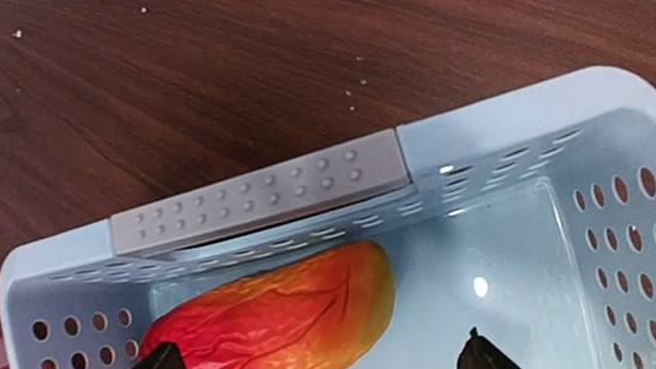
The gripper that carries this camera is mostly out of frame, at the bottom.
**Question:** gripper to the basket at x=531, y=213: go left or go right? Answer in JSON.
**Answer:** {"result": "right"}

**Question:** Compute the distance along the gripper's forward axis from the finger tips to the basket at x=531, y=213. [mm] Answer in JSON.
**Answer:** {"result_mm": 62}

